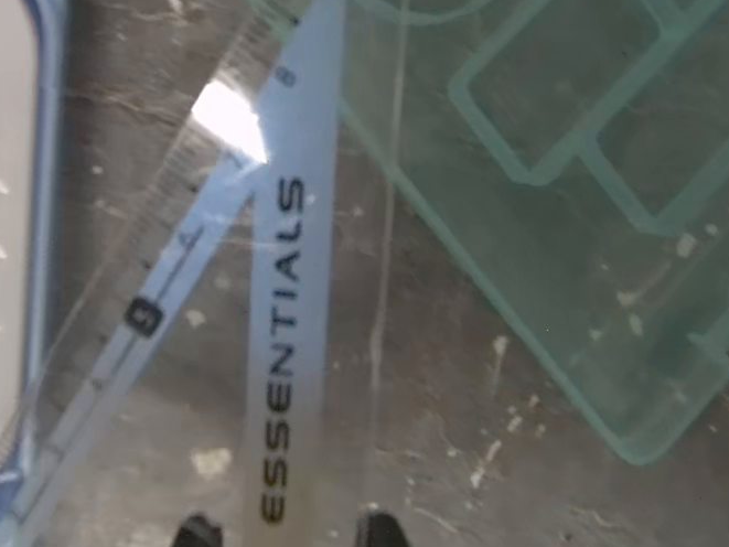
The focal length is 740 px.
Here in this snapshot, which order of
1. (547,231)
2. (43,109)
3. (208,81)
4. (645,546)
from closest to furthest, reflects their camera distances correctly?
(43,109) → (208,81) → (547,231) → (645,546)

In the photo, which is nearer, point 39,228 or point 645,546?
point 39,228

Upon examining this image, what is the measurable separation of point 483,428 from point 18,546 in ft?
0.309

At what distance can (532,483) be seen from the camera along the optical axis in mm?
177

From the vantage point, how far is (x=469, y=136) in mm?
157

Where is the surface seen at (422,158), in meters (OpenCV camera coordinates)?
(0.011, -0.023, 0.155)

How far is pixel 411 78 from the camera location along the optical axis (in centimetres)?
15.1

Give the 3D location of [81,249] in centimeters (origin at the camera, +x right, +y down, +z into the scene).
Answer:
(-5.5, -0.5, 14.1)

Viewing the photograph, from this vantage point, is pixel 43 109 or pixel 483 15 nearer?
pixel 43 109

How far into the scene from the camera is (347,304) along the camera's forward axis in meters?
0.157

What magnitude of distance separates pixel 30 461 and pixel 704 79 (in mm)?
157

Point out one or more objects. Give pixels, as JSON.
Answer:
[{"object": "ruler", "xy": [288, 332]}]

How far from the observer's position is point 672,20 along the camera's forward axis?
0.164 m

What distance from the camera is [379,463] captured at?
0.166 m

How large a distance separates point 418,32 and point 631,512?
0.112 metres

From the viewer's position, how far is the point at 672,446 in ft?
0.602

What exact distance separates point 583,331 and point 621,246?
0.063ft

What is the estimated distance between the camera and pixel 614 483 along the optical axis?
7.18 inches
